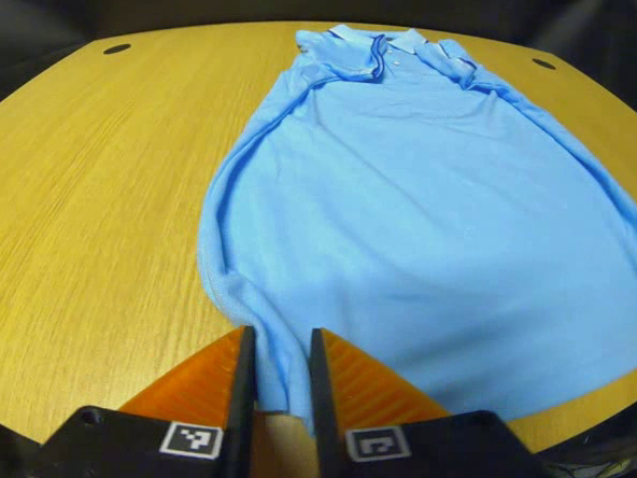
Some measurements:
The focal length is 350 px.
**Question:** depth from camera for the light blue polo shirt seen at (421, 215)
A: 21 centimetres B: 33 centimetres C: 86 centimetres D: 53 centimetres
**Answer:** A

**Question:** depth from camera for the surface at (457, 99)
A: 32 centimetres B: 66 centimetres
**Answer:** A

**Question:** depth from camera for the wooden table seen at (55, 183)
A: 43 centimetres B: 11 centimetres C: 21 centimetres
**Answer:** C

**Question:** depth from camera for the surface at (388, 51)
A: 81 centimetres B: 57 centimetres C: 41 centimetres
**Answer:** C

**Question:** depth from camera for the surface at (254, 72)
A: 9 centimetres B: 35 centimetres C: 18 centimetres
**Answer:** B

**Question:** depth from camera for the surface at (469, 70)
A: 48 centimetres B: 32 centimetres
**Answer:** B

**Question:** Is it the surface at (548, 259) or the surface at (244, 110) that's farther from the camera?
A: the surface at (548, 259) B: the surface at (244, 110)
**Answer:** B

